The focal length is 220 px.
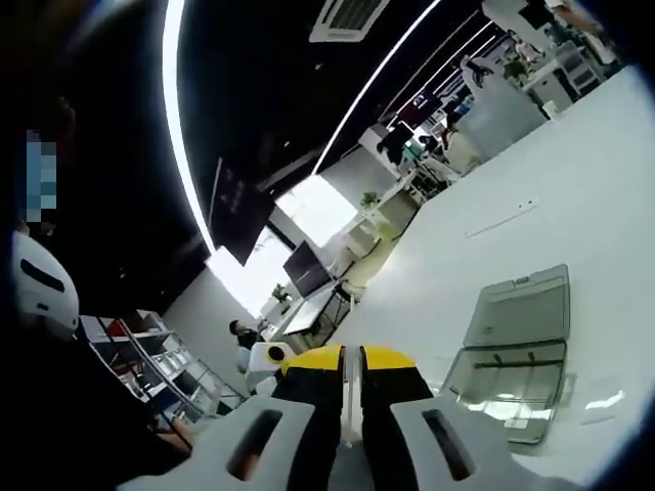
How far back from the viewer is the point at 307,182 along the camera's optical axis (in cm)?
571.0

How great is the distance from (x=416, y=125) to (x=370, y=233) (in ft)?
9.43

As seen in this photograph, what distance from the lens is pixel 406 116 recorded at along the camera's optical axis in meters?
2.58

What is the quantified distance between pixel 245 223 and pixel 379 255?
3627 millimetres

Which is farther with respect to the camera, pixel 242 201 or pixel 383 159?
pixel 383 159

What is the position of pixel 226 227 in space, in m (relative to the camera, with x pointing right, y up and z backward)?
(-0.648, 0.125, -1.064)

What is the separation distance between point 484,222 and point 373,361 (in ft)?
2.04

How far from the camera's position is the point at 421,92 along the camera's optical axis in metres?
2.28

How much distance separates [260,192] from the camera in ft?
2.58

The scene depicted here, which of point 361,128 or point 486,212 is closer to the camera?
point 486,212

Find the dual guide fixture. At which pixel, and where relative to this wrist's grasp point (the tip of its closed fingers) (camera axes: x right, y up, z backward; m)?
(509, 353), offset (0.204, -0.080, -0.070)

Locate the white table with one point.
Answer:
(573,164)

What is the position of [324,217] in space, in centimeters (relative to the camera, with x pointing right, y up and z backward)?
(-50.3, 84.8, -553.7)

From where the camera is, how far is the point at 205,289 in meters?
3.94

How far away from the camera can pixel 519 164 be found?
555 mm

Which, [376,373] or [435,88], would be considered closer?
[376,373]

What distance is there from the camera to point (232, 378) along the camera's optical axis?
352.5 cm

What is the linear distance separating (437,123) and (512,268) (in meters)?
3.12

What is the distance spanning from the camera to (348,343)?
674 mm
